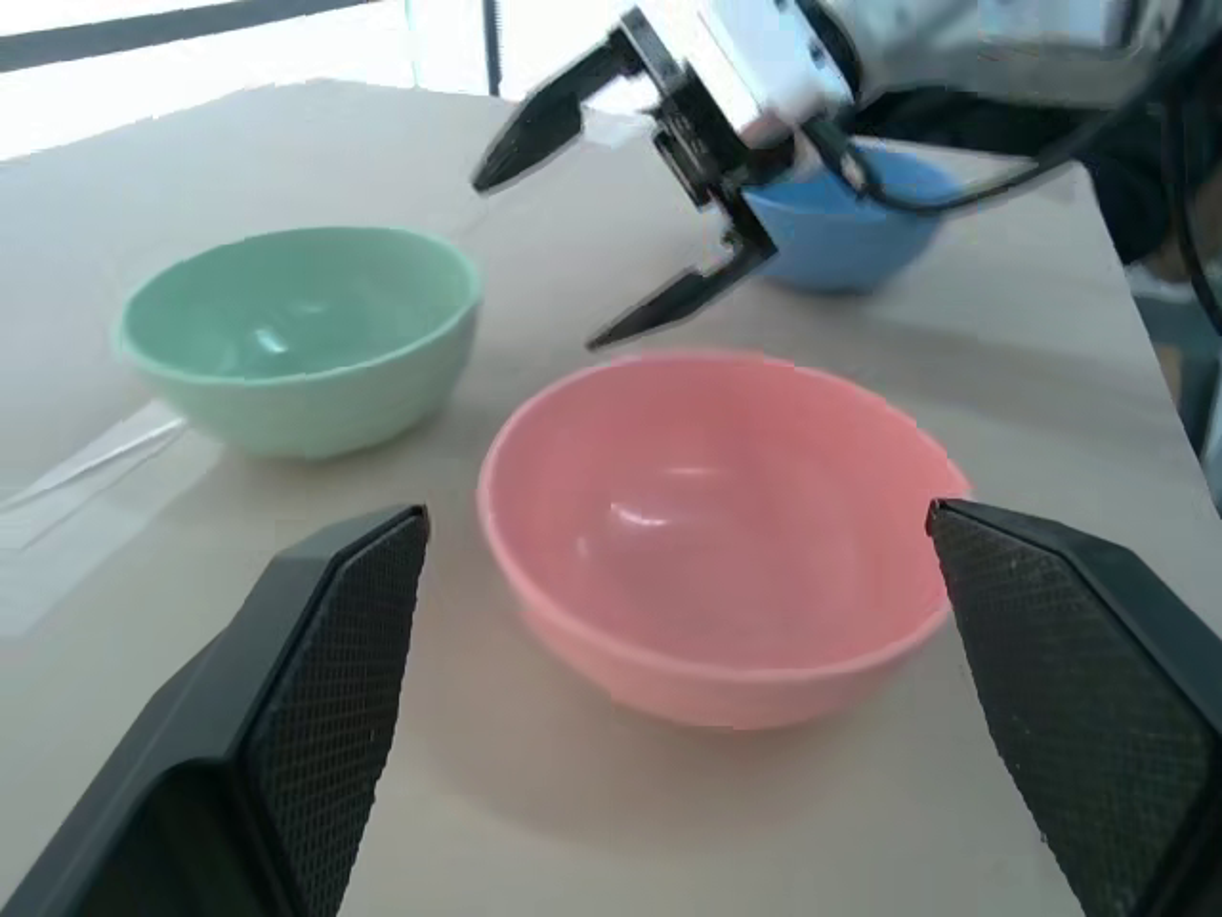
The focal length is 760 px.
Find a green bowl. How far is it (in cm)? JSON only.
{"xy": [296, 335], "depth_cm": 34.8}
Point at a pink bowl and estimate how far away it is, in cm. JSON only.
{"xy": [718, 554], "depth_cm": 26.7}
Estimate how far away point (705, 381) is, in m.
0.270
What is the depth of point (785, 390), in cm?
26.4
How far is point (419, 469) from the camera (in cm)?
30.5
